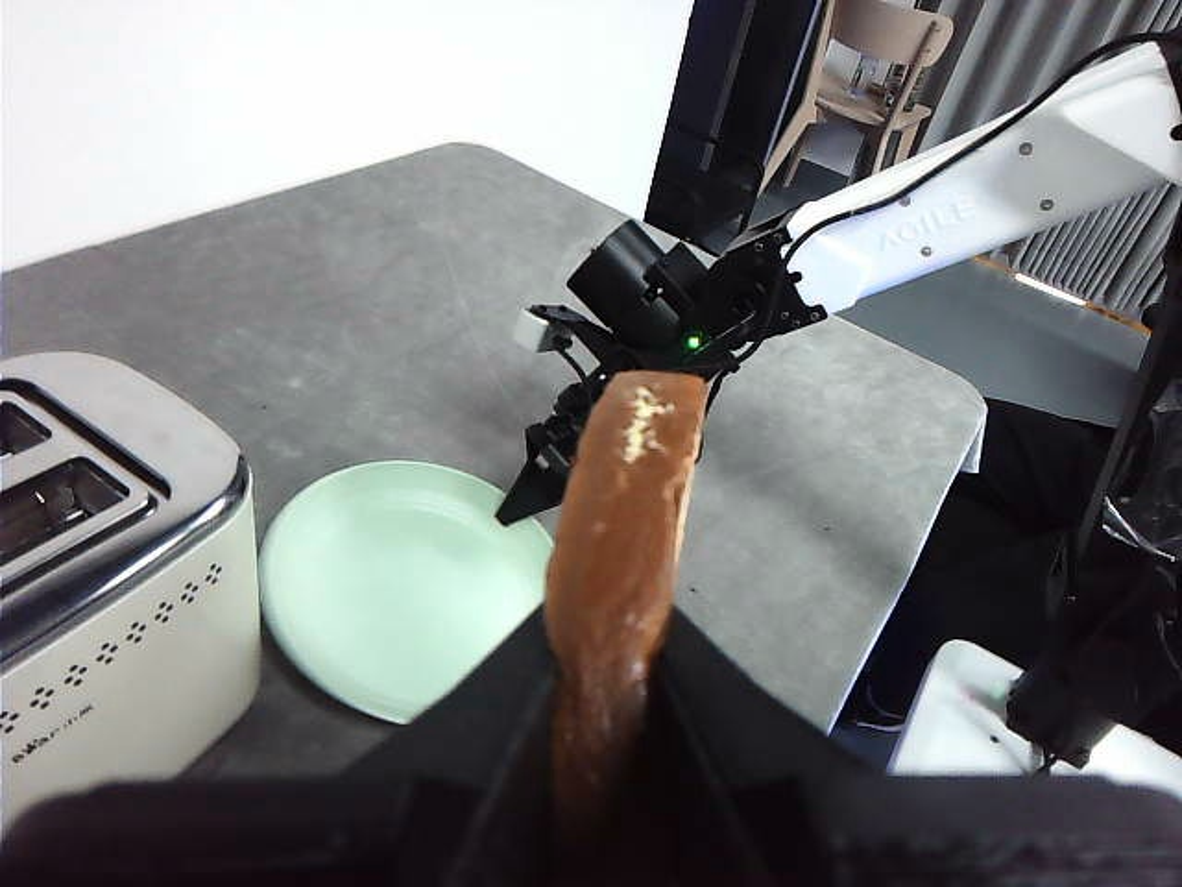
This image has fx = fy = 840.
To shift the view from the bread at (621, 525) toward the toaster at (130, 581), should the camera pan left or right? left
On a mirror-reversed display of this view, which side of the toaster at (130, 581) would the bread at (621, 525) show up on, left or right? left
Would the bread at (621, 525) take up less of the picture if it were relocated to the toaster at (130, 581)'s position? yes
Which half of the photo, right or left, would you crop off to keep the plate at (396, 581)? right
